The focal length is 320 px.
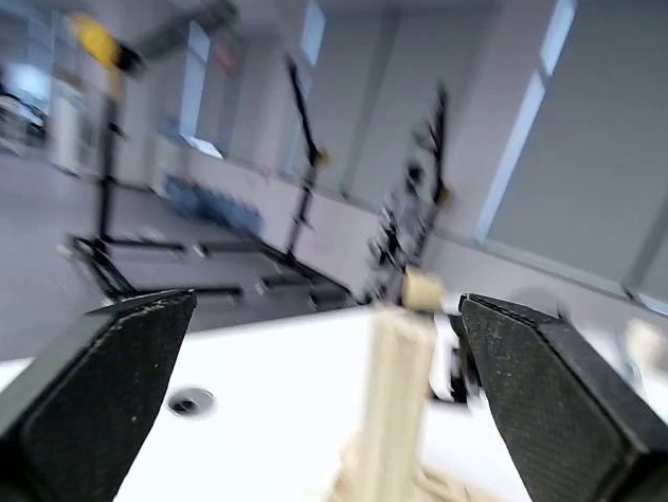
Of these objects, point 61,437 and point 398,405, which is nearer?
point 61,437

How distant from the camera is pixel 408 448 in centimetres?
19.4

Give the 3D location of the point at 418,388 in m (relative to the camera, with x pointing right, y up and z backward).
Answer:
(0.050, -0.081, -0.185)

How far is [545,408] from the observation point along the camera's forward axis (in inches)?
2.64

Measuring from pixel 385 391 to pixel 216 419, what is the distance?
0.273 meters

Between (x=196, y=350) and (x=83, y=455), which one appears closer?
(x=83, y=455)

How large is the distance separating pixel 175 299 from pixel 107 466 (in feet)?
0.135

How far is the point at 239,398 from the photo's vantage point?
0.413 metres

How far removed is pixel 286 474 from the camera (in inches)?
12.83

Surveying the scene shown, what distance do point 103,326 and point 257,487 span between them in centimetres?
32.9

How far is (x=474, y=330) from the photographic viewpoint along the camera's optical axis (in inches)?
3.62

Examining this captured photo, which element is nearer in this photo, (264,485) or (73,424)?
(73,424)

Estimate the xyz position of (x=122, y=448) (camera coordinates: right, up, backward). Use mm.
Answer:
(-43, -40, -63)

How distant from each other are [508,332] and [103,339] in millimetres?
86

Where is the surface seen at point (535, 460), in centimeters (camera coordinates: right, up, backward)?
(4.6, -4.8, -7.0)

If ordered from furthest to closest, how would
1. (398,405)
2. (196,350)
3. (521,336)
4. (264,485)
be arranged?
(196,350)
(264,485)
(398,405)
(521,336)

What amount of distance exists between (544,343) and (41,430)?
0.289 ft

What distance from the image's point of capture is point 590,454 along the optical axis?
6.1cm

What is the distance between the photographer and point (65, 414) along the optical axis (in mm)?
48

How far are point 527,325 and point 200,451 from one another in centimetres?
36.5

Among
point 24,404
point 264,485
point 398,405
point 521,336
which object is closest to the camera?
point 24,404

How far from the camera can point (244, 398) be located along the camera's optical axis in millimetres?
416

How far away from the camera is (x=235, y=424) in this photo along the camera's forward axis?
37.2 cm
